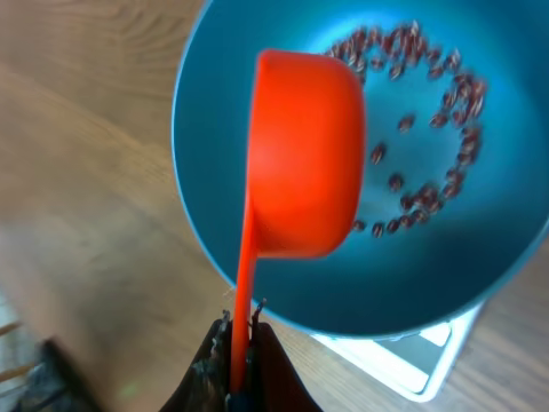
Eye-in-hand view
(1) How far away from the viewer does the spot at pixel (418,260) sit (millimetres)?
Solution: 179 millimetres
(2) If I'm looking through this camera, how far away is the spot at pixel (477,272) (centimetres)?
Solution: 13.6 centimetres
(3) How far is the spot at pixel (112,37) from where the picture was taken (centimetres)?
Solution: 38.4 centimetres
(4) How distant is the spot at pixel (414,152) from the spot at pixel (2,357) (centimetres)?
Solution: 303.1 centimetres
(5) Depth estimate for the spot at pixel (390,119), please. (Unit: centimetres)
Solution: 19.1 centimetres
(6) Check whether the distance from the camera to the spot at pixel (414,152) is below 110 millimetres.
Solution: no
